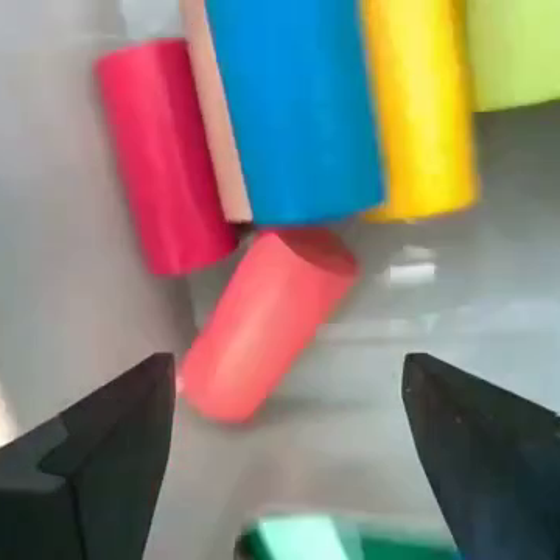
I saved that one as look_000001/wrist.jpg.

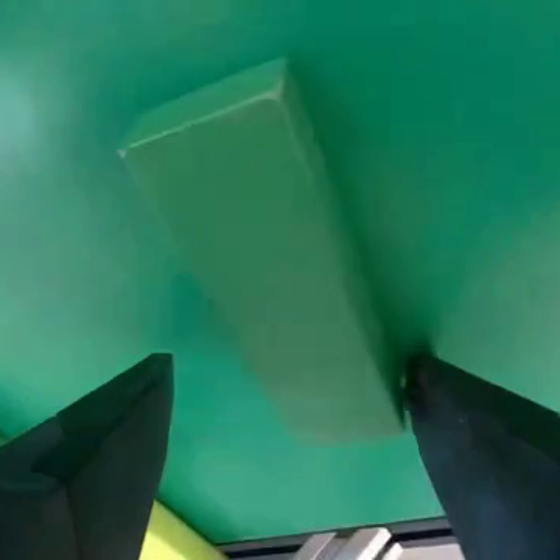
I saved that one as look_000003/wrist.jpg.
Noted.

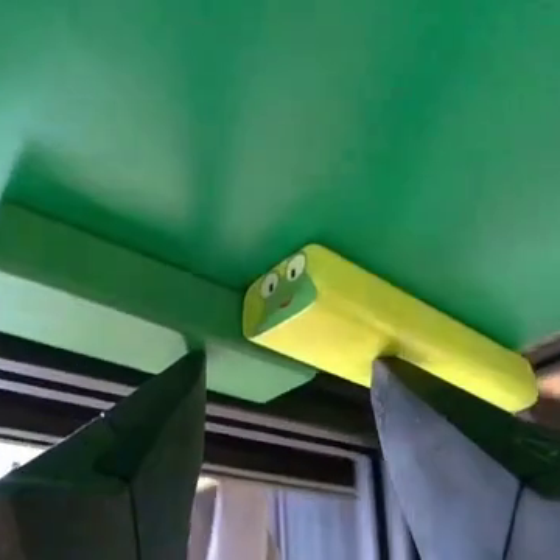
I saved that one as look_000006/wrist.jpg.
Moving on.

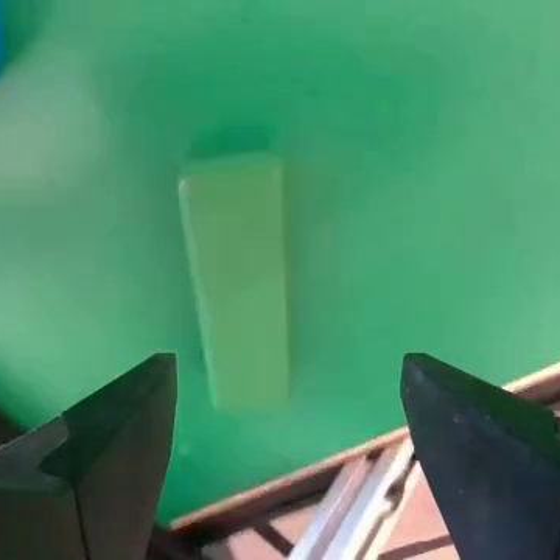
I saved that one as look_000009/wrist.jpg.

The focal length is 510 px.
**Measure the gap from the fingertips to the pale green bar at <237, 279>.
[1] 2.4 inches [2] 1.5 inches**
[2]

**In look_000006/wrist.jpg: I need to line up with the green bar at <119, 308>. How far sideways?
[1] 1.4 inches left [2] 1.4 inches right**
[1]

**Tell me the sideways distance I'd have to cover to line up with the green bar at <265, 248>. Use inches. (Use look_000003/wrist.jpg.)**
0.3 inches left

